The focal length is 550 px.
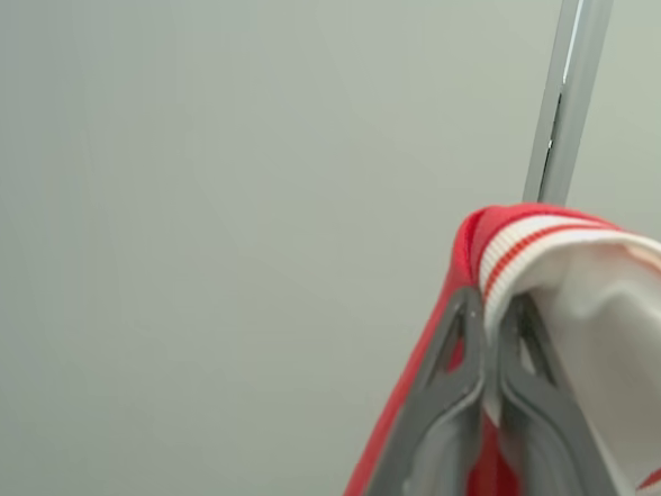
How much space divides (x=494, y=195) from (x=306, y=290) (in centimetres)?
26.3

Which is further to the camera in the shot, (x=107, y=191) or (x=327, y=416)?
(x=327, y=416)

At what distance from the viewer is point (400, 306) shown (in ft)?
2.22

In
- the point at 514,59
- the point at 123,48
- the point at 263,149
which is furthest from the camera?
the point at 514,59

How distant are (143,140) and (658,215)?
2.421 feet

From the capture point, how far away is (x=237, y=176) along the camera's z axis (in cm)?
57.2

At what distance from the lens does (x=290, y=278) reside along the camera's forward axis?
619mm

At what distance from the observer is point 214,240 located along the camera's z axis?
58.0cm

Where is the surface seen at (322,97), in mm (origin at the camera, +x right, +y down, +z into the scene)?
(-5, -152, 577)

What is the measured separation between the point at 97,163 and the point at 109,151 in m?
0.01

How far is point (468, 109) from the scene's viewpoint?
639 millimetres

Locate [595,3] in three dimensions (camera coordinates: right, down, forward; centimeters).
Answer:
(33.6, -32.0, 65.8)

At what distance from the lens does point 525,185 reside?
27.59 inches

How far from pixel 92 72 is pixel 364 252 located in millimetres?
303

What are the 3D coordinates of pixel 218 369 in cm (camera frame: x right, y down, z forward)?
(-11.3, 12.8, 61.8)

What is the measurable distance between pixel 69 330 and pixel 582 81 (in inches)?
25.65

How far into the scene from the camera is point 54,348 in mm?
559

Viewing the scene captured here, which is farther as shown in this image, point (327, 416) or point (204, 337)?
point (327, 416)

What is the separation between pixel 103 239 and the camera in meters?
0.55

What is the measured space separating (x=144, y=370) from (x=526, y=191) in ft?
1.60

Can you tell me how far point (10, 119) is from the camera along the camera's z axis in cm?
49.8

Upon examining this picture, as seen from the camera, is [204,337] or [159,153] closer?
[159,153]

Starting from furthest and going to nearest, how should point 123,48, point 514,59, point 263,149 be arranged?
point 514,59
point 263,149
point 123,48
